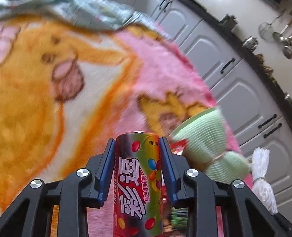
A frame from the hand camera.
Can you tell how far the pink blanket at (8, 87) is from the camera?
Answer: 13.0cm
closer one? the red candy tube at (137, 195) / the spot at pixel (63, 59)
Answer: the red candy tube at (137, 195)
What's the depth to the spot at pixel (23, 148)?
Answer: 11.5cm
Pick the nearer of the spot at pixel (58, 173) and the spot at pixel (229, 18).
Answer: the spot at pixel (58, 173)
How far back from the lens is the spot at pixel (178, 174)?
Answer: 8.1cm
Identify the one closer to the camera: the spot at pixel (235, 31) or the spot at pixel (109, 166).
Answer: the spot at pixel (109, 166)
